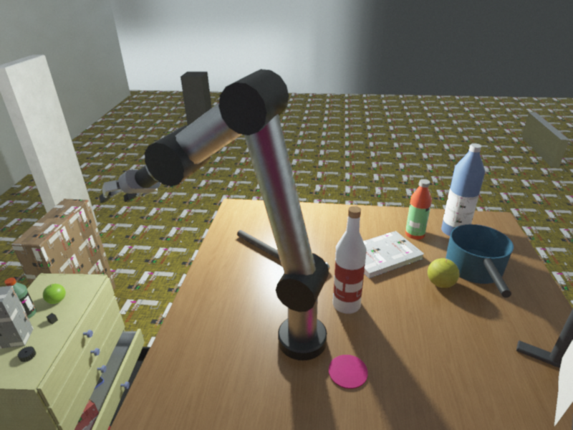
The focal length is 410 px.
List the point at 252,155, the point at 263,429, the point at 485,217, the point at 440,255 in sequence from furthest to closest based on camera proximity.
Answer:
the point at 485,217, the point at 440,255, the point at 263,429, the point at 252,155

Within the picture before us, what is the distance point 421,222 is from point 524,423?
0.640m

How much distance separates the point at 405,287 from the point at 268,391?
499 mm

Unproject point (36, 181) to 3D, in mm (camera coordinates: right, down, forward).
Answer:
(-1398, -187, 2297)

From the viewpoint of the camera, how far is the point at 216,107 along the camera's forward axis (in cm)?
73.5

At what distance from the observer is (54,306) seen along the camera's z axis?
148.7 cm

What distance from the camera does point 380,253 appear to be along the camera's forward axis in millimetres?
1271

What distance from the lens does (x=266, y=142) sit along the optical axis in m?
0.729

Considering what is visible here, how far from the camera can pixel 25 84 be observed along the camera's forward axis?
6.879 feet

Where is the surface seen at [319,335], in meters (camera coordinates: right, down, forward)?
(0.078, 0.287, 0.983)

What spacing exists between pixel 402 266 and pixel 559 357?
44.9 cm

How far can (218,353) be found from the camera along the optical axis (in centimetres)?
98.4

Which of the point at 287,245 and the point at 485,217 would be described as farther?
the point at 485,217

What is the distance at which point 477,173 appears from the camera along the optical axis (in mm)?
1245

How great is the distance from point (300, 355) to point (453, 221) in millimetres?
719

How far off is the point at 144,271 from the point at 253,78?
195.4cm

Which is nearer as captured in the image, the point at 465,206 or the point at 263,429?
the point at 263,429

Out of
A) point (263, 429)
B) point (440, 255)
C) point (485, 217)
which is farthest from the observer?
point (485, 217)

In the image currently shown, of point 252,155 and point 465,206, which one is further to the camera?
point 465,206

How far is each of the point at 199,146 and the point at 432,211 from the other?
1029 millimetres

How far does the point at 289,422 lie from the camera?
83.6 cm

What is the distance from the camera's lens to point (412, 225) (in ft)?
4.415

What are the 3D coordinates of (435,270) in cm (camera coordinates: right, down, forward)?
(41.3, 15.4, 113.4)
